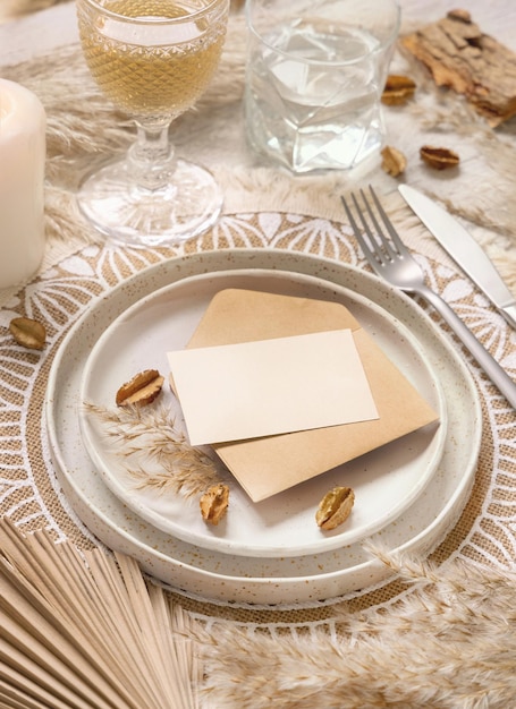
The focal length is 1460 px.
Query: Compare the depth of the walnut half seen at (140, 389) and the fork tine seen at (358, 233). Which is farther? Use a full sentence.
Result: Between the walnut half seen at (140, 389) and the fork tine seen at (358, 233), the one lying at greater depth is the fork tine.
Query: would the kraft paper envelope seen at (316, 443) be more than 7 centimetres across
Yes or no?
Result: yes
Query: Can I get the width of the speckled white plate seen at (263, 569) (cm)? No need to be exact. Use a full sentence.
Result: The speckled white plate seen at (263, 569) has a width of 21 centimetres.
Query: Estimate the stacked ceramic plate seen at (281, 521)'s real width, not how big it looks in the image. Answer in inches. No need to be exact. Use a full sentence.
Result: The physical width of the stacked ceramic plate seen at (281, 521) comes out to 8 inches.
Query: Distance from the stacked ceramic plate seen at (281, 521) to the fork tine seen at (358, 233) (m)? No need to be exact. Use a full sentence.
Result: Measured point to point, the fork tine seen at (358, 233) and the stacked ceramic plate seen at (281, 521) are 0.23 metres apart.
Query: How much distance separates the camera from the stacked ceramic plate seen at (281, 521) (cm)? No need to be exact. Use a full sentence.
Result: The stacked ceramic plate seen at (281, 521) appears at a camera distance of 71 centimetres.
